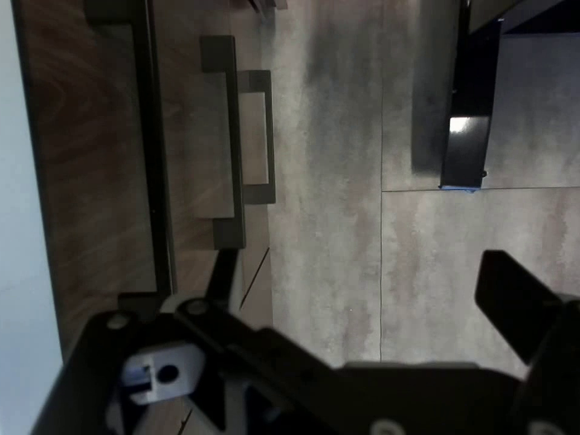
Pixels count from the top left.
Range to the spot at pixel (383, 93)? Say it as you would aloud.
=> ninety-four centimetres
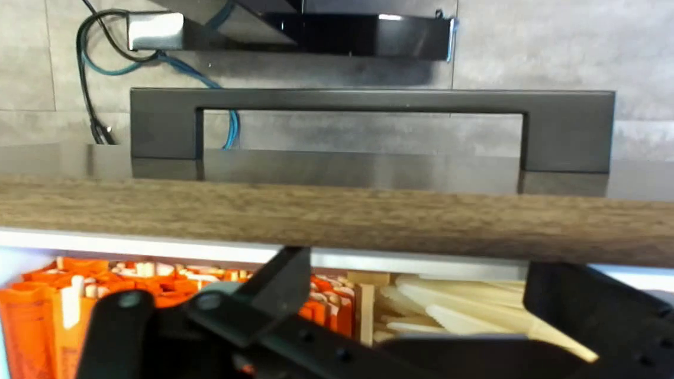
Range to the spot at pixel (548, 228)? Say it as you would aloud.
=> twelve centimetres
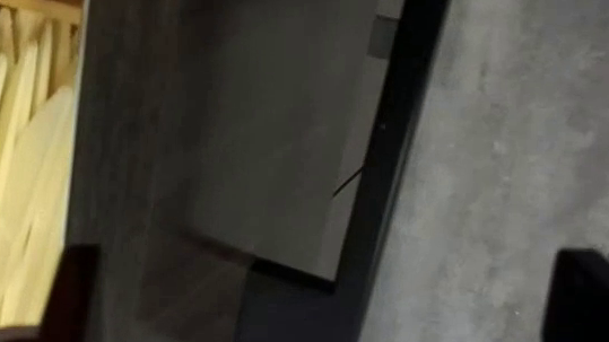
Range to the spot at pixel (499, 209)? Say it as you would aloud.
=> ninety-seven centimetres
